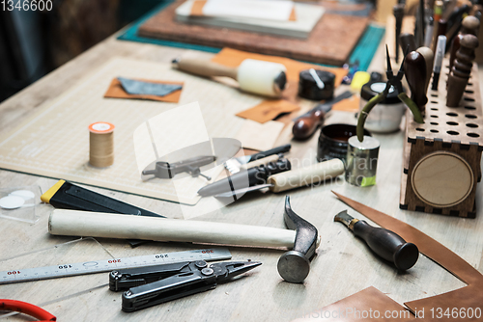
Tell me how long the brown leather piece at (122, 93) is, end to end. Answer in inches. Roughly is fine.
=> 5 in
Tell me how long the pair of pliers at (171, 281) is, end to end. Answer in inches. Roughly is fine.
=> 6 in
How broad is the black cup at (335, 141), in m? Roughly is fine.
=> 0.06 m
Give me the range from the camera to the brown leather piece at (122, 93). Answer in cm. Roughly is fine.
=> 112 cm
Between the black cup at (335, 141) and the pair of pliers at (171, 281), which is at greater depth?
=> The black cup
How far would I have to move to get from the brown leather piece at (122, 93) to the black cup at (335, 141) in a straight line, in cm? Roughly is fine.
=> 38 cm
